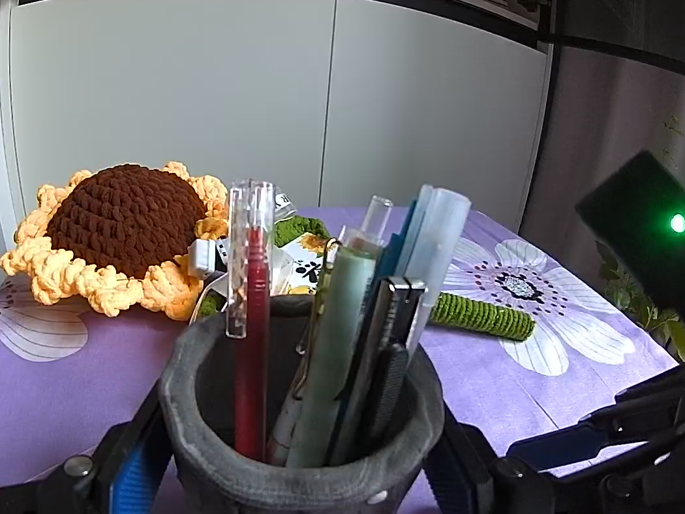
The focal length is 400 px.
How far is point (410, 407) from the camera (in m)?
0.09
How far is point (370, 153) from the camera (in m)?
0.68
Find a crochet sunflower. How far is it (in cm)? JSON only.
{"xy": [107, 238], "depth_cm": 24.9}
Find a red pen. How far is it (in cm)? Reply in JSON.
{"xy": [252, 200], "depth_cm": 10.1}
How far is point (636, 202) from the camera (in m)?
0.07
